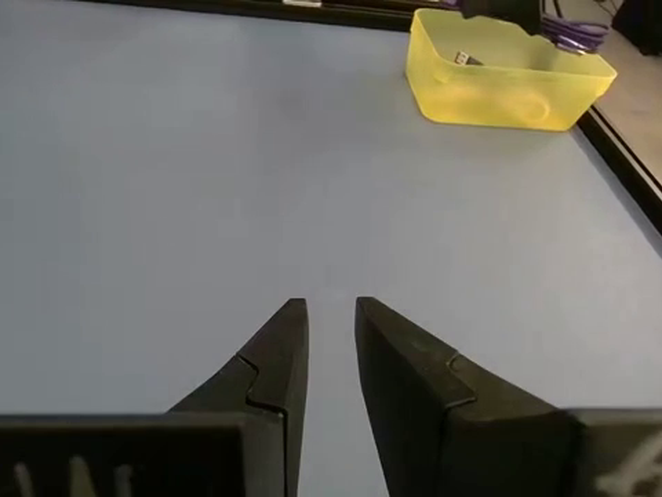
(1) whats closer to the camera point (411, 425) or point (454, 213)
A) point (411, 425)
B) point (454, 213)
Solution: A
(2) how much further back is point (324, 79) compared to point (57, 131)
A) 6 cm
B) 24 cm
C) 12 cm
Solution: C
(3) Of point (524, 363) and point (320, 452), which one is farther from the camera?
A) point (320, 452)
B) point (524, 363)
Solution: B
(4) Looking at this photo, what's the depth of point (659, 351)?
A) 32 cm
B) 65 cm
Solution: A
